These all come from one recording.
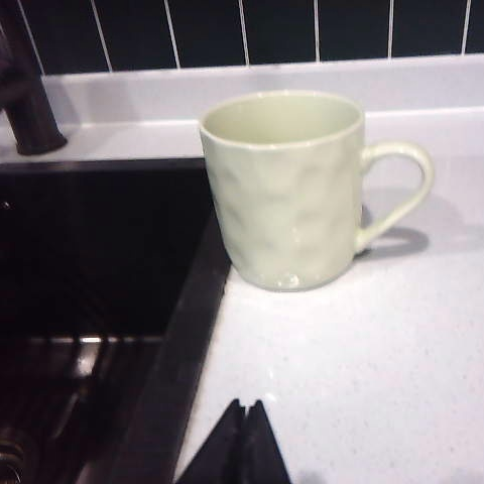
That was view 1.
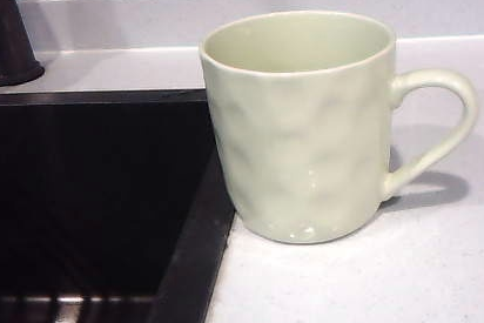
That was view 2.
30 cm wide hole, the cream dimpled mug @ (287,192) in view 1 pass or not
yep
